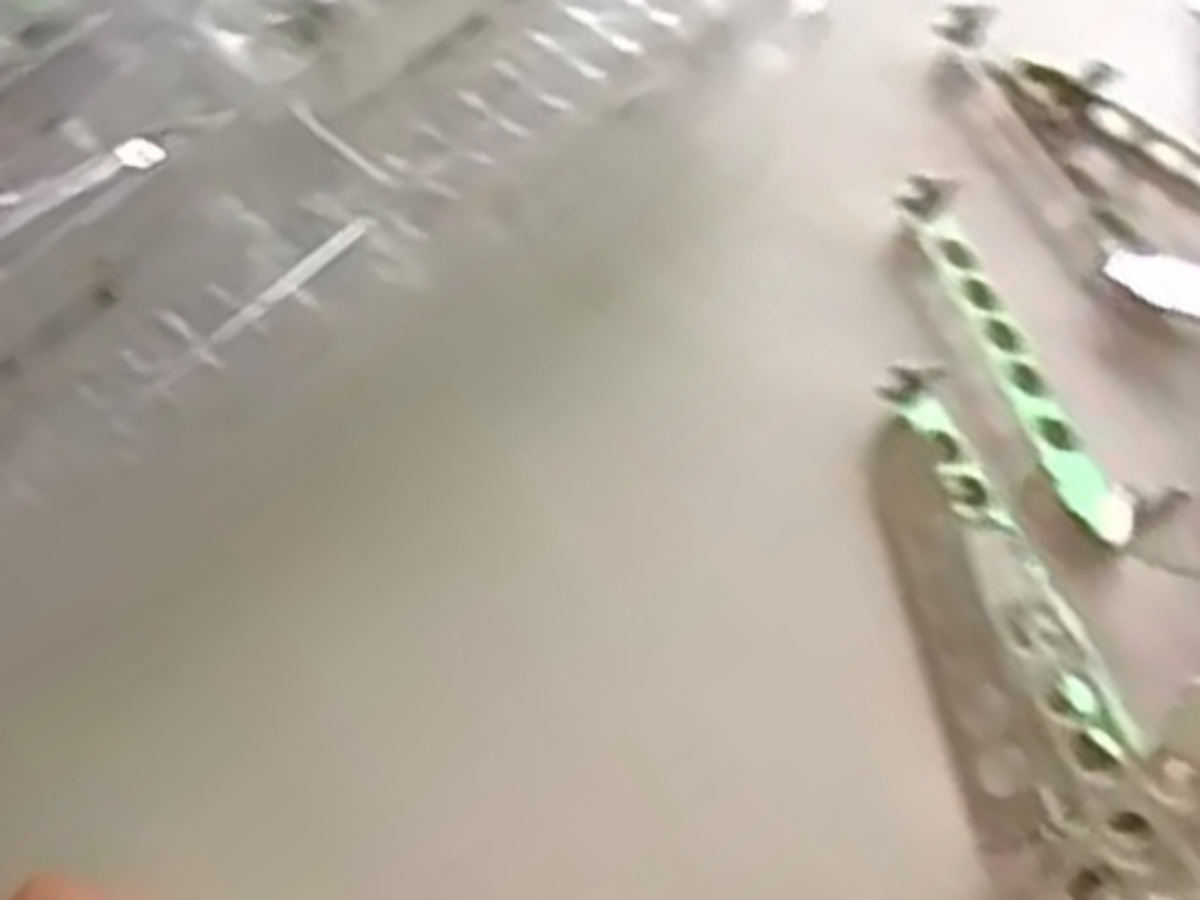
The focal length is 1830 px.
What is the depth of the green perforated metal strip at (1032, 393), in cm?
51.3
